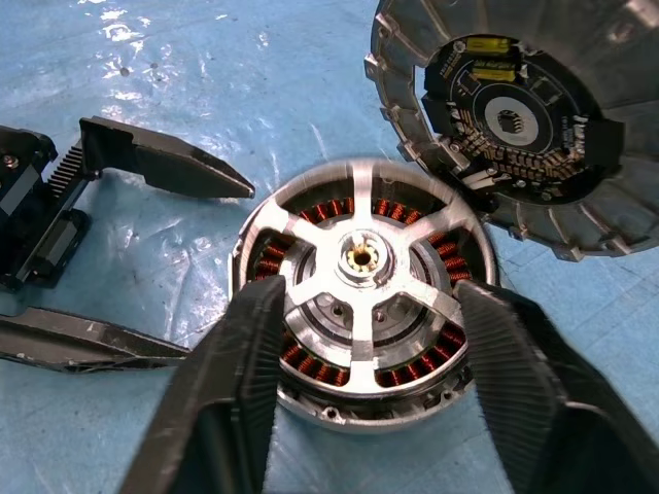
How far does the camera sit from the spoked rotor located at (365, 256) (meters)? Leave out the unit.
0.142

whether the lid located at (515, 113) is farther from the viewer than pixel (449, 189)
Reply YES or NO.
NO.

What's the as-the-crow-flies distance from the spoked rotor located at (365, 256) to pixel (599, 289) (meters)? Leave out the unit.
0.108

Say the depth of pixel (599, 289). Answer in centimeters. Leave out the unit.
17.1

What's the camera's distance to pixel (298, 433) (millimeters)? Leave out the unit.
147

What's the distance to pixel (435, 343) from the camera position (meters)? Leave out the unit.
0.129

